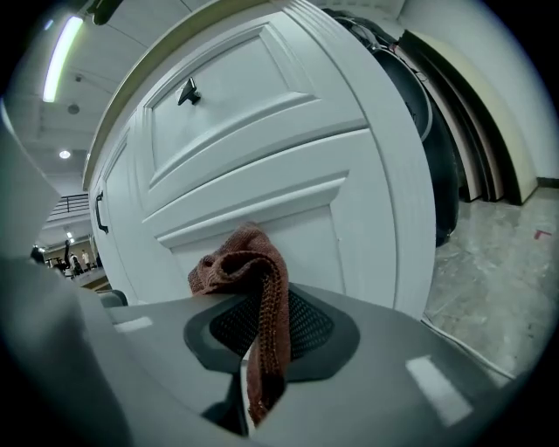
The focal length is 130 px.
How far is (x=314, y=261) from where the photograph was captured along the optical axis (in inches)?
4.37

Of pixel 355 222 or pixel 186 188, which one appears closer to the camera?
pixel 355 222

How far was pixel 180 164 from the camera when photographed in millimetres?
121

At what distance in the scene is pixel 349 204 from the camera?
95mm

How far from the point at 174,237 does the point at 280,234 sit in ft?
0.420

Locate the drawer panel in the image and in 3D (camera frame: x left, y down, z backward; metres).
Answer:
(288, 235), at (-0.008, 0.013, -0.111)

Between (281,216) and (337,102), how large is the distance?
0.108 meters

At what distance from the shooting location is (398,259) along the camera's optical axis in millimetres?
93

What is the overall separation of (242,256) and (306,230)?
0.179 ft

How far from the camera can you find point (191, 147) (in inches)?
4.57

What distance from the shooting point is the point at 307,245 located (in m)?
0.110

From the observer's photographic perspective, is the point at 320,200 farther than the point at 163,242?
No

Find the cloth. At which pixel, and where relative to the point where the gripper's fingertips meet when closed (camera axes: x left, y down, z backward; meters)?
(248,279), offset (0.014, -0.011, 0.020)

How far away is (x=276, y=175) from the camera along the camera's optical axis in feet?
0.330

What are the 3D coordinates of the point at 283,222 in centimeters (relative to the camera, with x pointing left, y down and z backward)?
(-0.4, 0.2, -11.0)

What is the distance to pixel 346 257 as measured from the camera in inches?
4.04

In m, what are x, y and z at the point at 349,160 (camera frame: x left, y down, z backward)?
(-0.054, -0.045, -0.088)

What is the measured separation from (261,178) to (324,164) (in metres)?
0.050

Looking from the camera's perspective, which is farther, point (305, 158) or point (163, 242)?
point (163, 242)
